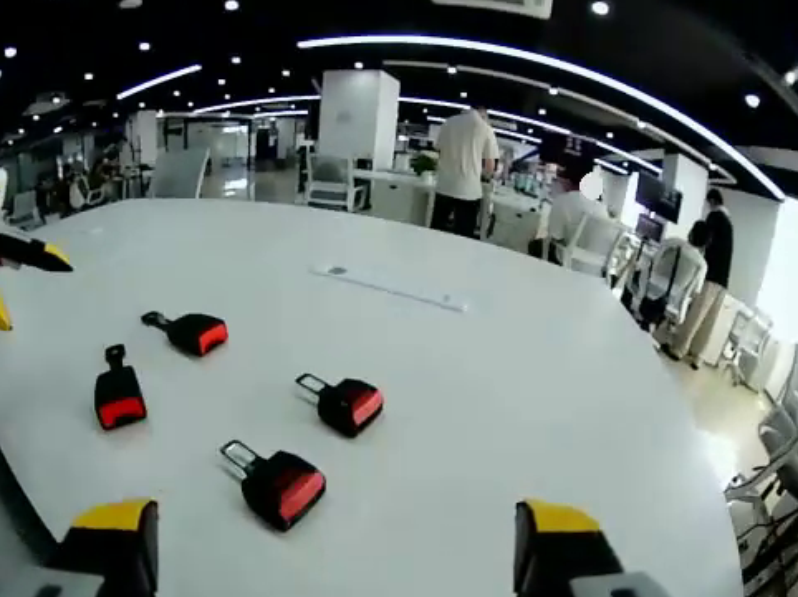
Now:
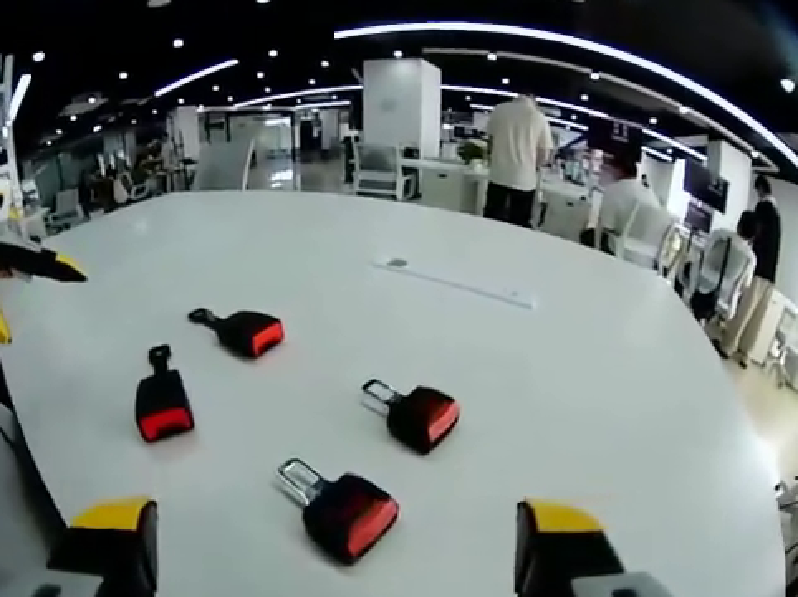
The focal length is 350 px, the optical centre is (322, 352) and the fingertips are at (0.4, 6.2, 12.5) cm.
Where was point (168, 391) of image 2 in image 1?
[123, 384]
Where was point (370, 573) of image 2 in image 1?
[303, 539]
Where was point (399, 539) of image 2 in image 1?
[328, 510]
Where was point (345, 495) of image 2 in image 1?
[278, 469]
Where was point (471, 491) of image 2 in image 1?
[398, 472]
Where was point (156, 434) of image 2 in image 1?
[113, 422]
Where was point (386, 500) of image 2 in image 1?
[314, 472]
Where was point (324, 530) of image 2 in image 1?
[263, 501]
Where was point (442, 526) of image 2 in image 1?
[371, 501]
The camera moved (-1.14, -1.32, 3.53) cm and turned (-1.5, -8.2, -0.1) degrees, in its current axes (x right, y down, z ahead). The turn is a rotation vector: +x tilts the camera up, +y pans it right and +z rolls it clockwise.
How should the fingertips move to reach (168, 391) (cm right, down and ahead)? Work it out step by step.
Match in image 1: (123, 384)
Lens distortion: noticeable, but triangulation still works here
Without the rotation = (123, 384) rotated by (1.5, 8.2, 0.1) degrees = (185, 373)
Disparity in y = 373 − 391 = -18 px
Pixels from centre = 373 − 352 = 21 px
Depth = (focal length × move down − pixels from centre × move ahead) / disparity = (350 × (-1.32) − 21 × 3.53) / (-18) = (-462 − 74.13) / (-18) = -536.13 / (-18) = 29.8 cm
Right of the camera ≈ -14.2 cm
Down from the camera ≈ 3.6 cm
From the fingertips = (right, down, depth) − fingertips = (-14.2, 3.6, 29.8) − (0.4, 6.2, 12.5) = (-14.6, -2.6, 17.3) cm
If I closed now, would that point be between the fingertips? no
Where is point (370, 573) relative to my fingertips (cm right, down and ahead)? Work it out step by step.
Match in image 1: (303, 539)
Lens distortion: too large to triangulate
Estimated depth ≈ 18.4 cm
Right of the camera ≈ 3.0 cm
Down from the camera ≈ 13.7 cm
From the fingertips = (right, down, depth) − fingertips = (3.0, 13.7, 18.4) − (0.4, 6.2, 12.5) = (2.6, 7.5, 5.9) cm
If I closed now, would that point be between the fingertips? no
